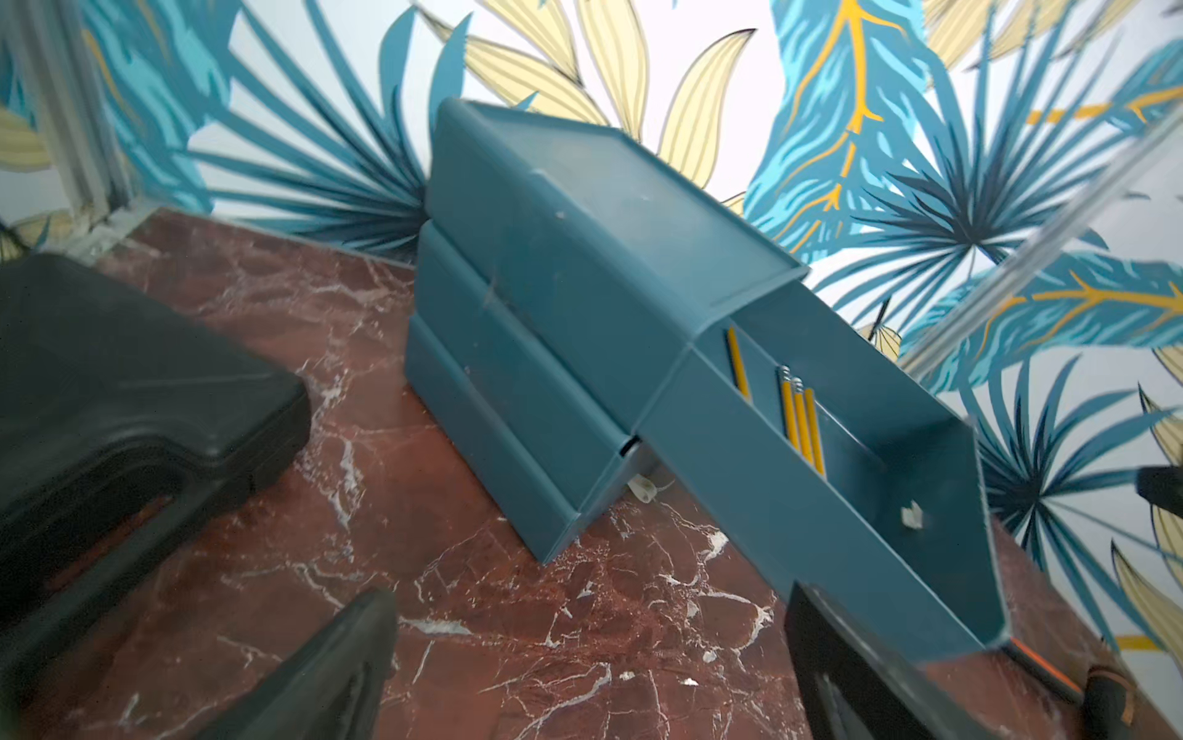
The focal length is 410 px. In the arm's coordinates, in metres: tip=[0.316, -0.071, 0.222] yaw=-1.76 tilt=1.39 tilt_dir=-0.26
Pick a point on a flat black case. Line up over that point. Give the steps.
Flat black case: pixel (128, 411)
Spot straight below the gripper: below the image
Offset right in the image ≈ -0.203 m
Offset up in the image ≈ 0.114 m
Image right, in the arm's axes = (cos(yaw), sin(yaw)) = (cos(-1.76), sin(-1.76)) = (-0.188, -0.982)
Image up, in the arm's axes = (-sin(yaw), cos(yaw)) = (0.982, -0.188)
Move = offset right × image right + offset up × image up = -0.203 × (-0.188, -0.982) + 0.114 × (0.982, -0.188) = (0.150, 0.178) m
New position = tip + move = (0.316, -0.071) + (0.150, 0.178) = (0.466, 0.107) m
Length of the move = √(0.150² + 0.178²) = 0.233 m
Lined up before moving (within 0.02 m)? 0.233 ≥ 0.02, so no
